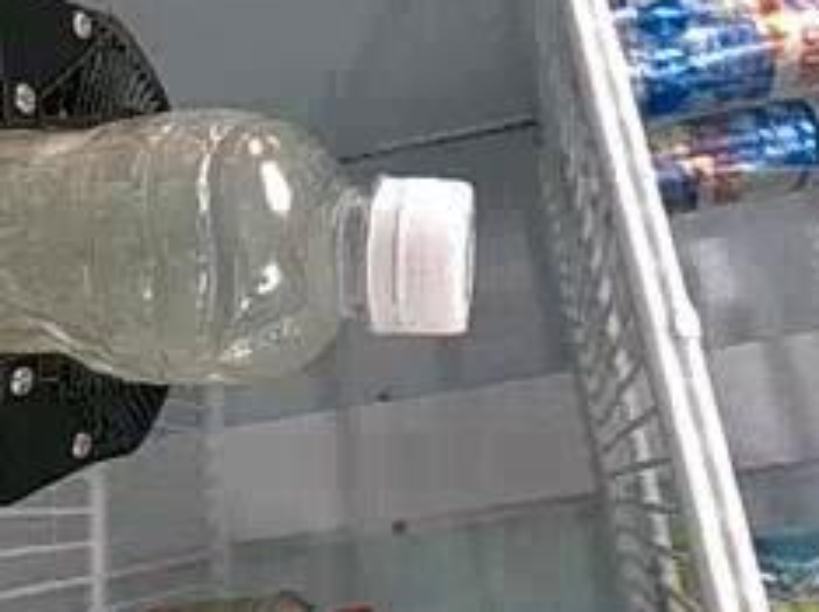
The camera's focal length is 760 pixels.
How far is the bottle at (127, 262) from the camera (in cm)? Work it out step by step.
True size ≈ 4.8 cm
Endpoints: (127, 120), (127, 375)
Size in pixels = 375 - 120 = 255 px
Distance = focal length × true size / size in pixels = 760 × 4.8 / 255 = 14.3 cm
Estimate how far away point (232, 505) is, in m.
0.557
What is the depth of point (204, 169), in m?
0.133
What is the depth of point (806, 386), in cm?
51.2
